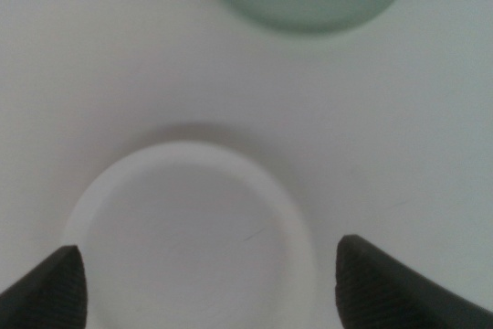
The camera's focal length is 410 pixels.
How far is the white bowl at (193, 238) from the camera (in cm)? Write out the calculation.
Physical span ~ 18.6 cm
Edge pixels: (64, 235), (308, 235)
Apparent span = 308 - 64 = 244 px
Depth = focal length * physical span / apparent span = 410 * 18.6 / 244 = 31.3 cm
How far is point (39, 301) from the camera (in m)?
0.087
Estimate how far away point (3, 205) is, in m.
0.330
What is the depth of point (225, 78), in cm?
33.8
